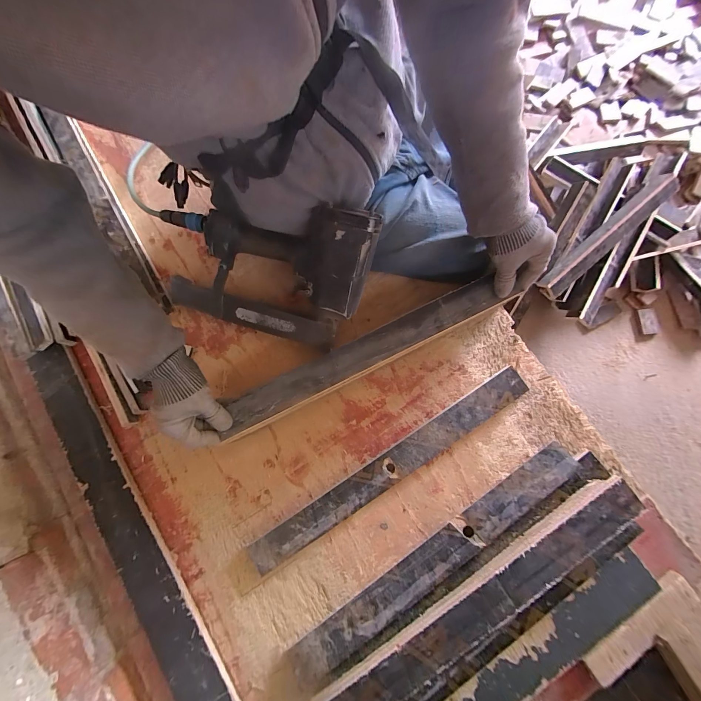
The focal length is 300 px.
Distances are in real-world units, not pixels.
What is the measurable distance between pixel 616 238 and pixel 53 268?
1362 mm

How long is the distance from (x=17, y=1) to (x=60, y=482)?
641 mm

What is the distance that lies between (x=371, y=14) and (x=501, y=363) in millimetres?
491

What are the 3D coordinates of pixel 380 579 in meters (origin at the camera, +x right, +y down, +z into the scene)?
(0.045, 0.338, 0.437)

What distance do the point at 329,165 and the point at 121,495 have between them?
1.913 ft

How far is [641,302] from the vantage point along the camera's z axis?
3.522 ft

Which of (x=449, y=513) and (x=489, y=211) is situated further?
(x=449, y=513)

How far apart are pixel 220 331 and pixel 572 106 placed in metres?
1.621

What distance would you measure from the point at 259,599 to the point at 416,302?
1.757 feet

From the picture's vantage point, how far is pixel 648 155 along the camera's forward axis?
3.500ft

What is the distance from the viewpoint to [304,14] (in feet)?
0.605

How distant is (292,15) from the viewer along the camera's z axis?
0.181m

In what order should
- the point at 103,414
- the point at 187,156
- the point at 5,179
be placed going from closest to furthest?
1. the point at 5,179
2. the point at 187,156
3. the point at 103,414

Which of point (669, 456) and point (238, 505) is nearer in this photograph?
point (238, 505)

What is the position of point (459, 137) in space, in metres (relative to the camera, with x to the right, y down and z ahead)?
(0.125, -0.245, 0.339)

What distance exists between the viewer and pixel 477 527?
43.6 centimetres

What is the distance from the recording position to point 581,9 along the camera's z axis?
1234 millimetres

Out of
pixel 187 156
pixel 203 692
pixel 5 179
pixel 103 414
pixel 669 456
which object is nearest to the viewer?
pixel 5 179

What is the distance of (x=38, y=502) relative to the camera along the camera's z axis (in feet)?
1.625

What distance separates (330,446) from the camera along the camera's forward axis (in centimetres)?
48.8

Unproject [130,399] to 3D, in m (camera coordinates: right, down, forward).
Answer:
(-0.368, 0.081, 0.493)

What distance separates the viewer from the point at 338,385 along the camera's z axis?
0.449 metres

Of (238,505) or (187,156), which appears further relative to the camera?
(238,505)
